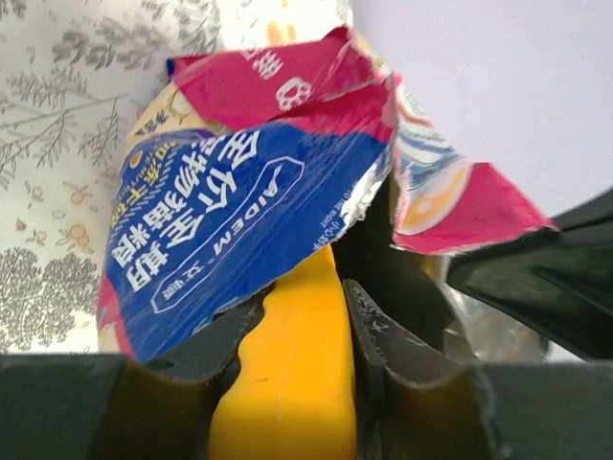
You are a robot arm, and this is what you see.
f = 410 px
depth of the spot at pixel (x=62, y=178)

28.4 cm

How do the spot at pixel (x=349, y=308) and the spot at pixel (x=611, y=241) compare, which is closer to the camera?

The spot at pixel (x=349, y=308)

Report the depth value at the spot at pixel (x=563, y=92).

60.6 cm

